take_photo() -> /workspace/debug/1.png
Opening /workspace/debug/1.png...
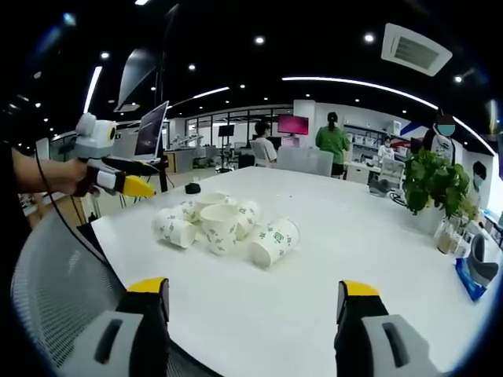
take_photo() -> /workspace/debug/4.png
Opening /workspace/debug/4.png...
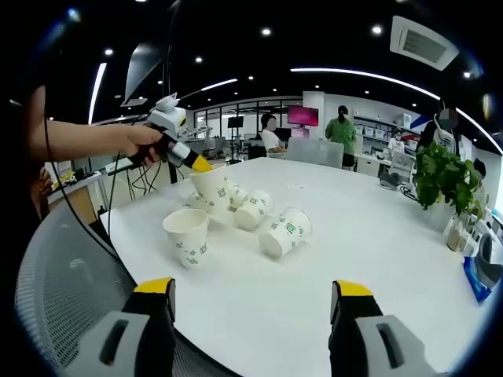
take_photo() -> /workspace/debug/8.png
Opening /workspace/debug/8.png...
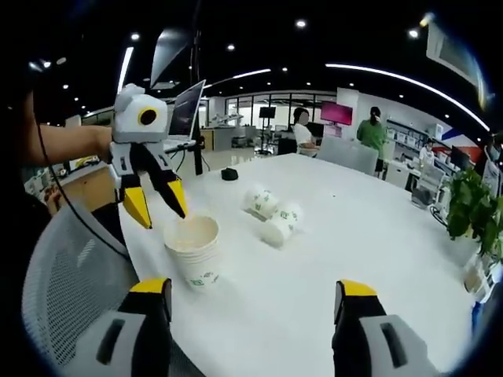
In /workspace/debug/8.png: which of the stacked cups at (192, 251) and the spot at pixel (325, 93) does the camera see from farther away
spot at pixel (325, 93)
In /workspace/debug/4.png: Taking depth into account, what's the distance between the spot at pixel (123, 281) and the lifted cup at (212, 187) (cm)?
25.2
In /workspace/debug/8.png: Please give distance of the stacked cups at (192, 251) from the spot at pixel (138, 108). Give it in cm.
18.9
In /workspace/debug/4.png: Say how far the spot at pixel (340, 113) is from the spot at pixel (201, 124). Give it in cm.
478.5
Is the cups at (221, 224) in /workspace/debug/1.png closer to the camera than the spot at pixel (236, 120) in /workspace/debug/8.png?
Yes.
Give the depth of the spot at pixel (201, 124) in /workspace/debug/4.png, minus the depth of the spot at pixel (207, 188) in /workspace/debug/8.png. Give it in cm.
468.3
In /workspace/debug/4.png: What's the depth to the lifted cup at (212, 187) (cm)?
29.4
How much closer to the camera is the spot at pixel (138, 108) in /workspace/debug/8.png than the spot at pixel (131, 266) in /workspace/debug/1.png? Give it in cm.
9.6
